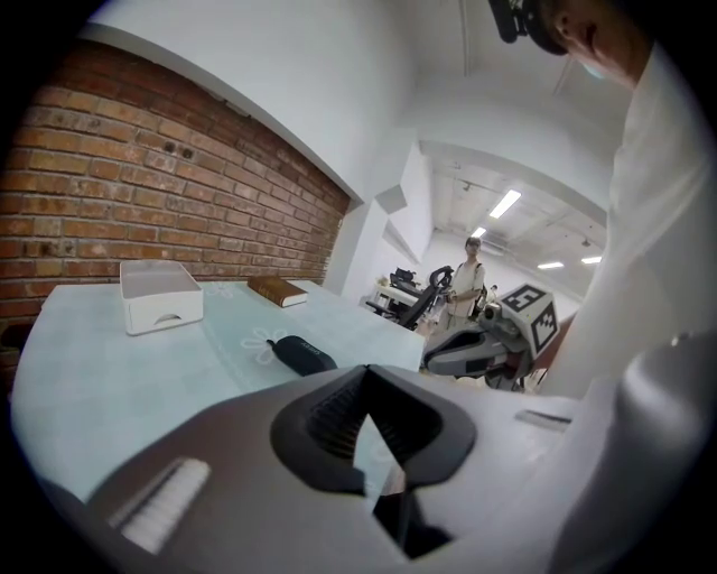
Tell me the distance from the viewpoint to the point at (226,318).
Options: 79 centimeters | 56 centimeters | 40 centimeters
40 centimeters

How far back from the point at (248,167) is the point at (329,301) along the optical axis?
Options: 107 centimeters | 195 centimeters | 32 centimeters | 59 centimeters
32 centimeters

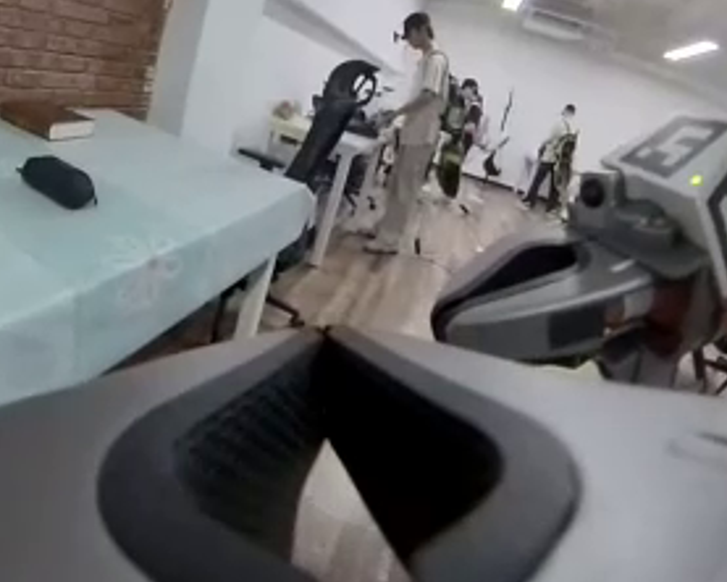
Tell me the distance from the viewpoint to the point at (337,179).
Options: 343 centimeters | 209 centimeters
209 centimeters

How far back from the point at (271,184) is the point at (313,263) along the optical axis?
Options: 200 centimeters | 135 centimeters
135 centimeters

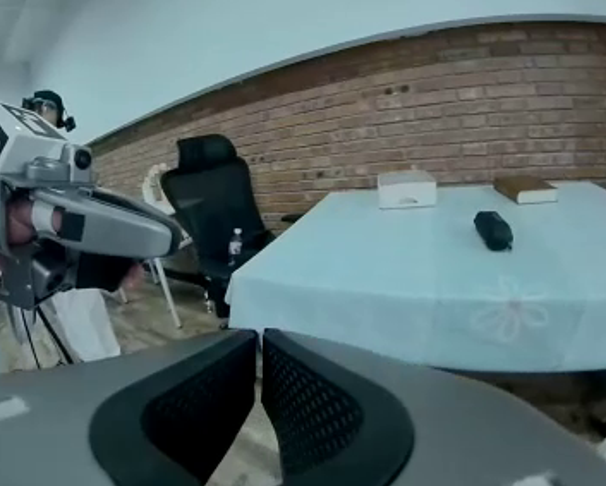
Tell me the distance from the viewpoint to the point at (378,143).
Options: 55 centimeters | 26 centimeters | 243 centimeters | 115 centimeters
115 centimeters

